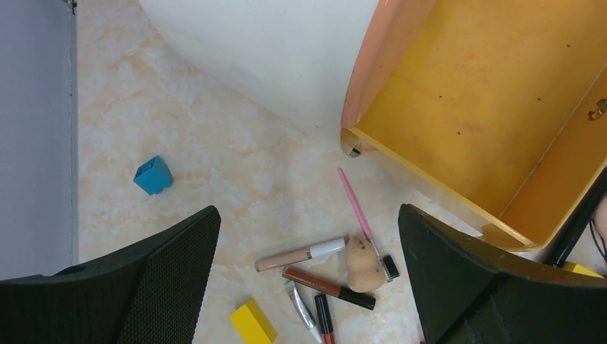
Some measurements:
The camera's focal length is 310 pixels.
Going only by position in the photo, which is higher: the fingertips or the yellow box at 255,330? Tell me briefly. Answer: The fingertips are higher in the photo.
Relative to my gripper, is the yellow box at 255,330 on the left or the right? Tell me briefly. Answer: Left!
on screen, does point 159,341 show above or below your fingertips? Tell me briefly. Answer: In the photo, point 159,341 is below the fingertips.
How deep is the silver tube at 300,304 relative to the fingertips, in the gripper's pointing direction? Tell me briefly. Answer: Around 2.4 cm forward.
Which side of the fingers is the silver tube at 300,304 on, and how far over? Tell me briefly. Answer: 0.9 cm to the left, approximately.
